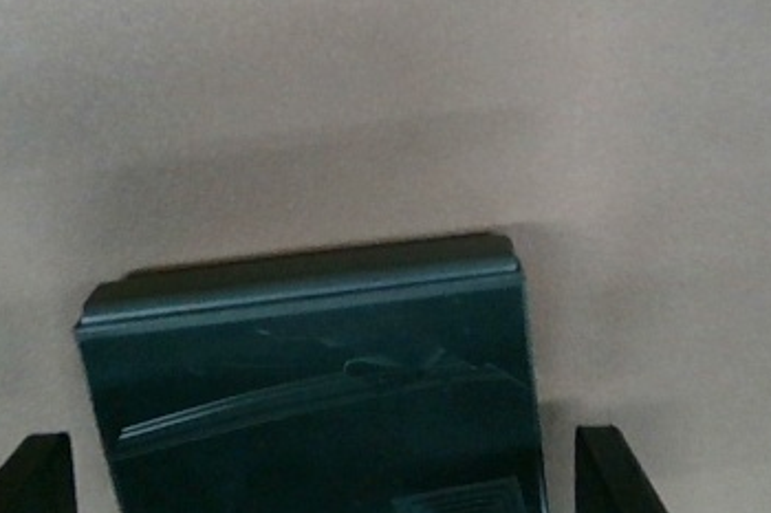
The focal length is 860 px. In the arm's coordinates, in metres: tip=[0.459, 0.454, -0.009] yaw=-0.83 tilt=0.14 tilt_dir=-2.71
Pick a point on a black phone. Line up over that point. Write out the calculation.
Black phone: at (320, 463)
Spot straight below the gripper: (325, 445)
Gap right in the picture ≈ 0.001 m
Gap up in the picture ≈ 0.015 m, ignoring height (the point only appears below the landing spot because of the viewpoint)
Picture right, in the arm's axes = (cos(yaw), sin(yaw)) = (cos(-0.83), sin(-0.83)) = (0.675, -0.738)
Picture up, in the arm's axes = (-sin(yaw), cos(yaw)) = (0.738, 0.675)
Move = gap right * picture right + gap up * picture up = 0.001 * (0.675, -0.738) + 0.015 * (0.738, 0.675) = (0.012, 0.009) m
New position = tip + move = (0.459, 0.454) + (0.012, 0.009) = (0.471, 0.463) m
Distance to move = sqrt(0.012^2 + 0.009^2) = 0.015 m
Lined up before the move (within 0.02 m)? 0.015 < 0.02, so yes
